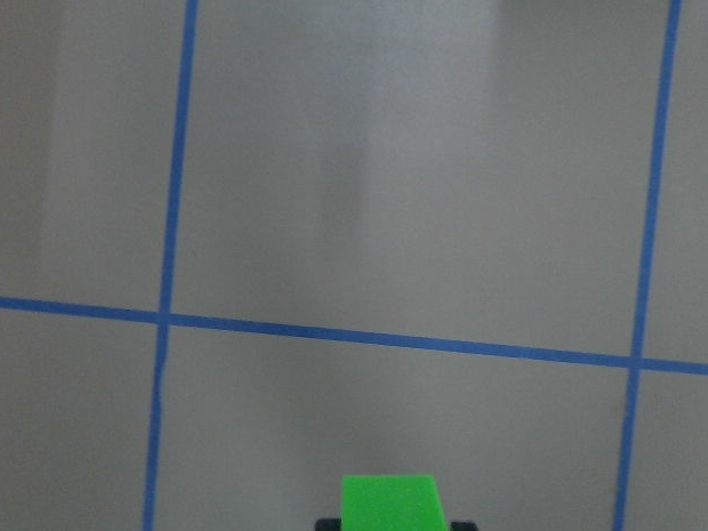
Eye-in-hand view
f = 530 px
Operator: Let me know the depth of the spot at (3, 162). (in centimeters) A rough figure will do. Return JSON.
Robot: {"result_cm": 44}
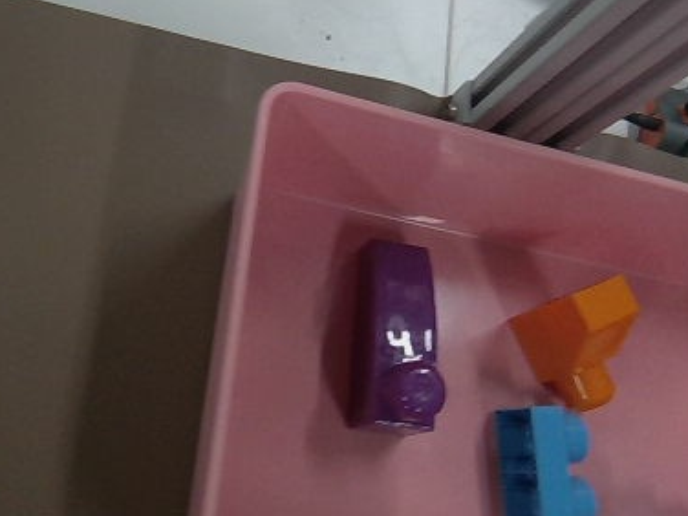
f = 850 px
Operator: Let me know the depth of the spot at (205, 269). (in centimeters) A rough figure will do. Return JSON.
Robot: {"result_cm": 42}
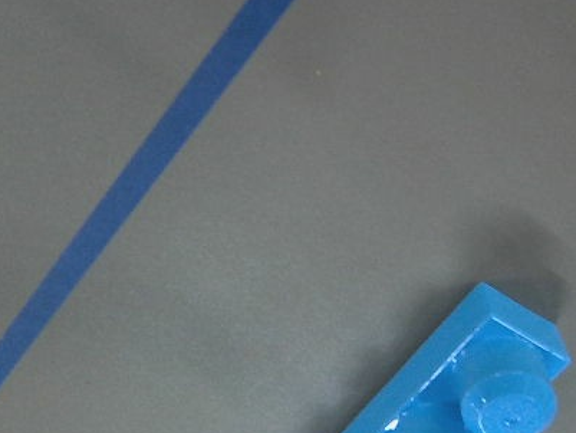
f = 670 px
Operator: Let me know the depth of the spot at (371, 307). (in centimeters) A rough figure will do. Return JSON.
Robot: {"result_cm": 22}
